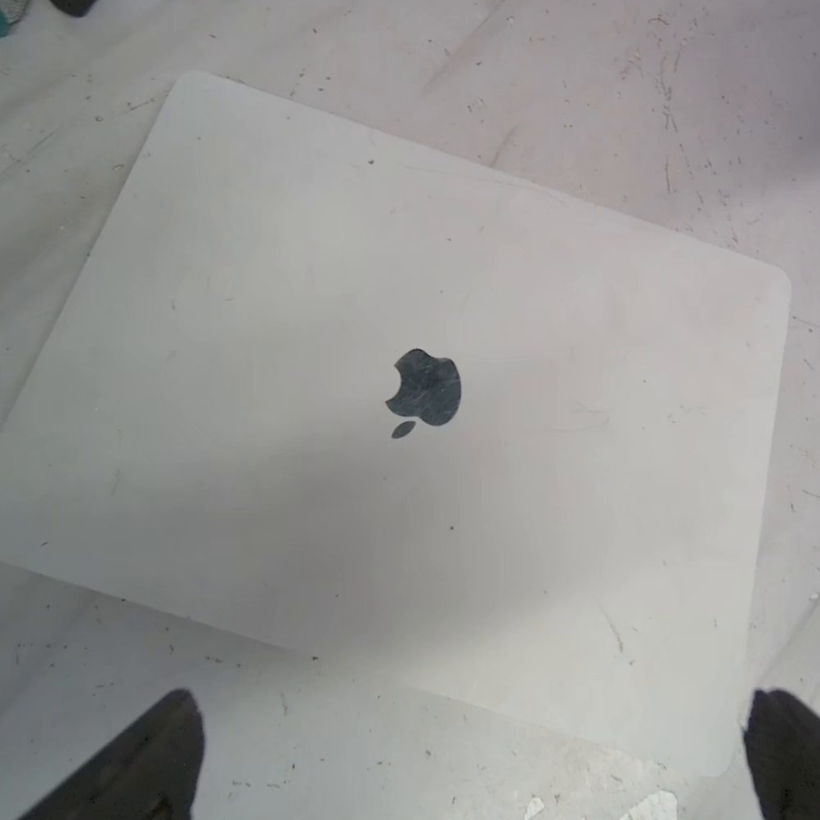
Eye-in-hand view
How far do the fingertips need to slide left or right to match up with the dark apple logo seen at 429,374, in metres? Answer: Looks like 0.024 metres left.
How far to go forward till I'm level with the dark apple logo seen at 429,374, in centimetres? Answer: About 15.3 centimetres along the axis.
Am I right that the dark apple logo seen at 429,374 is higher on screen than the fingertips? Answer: Yes.
